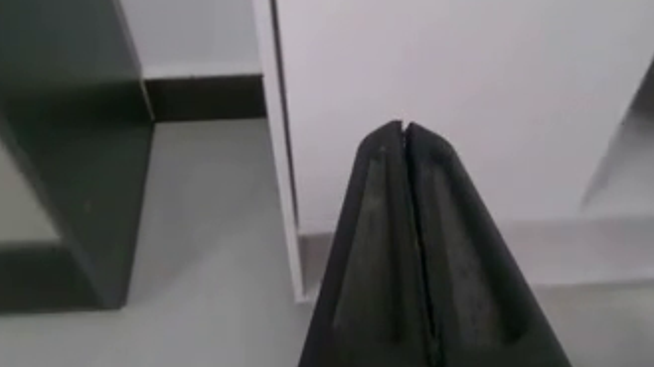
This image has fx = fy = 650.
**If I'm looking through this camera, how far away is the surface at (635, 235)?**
26.5 in

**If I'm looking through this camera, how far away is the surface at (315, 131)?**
18.2 in

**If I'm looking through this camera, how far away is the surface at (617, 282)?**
26.5 in

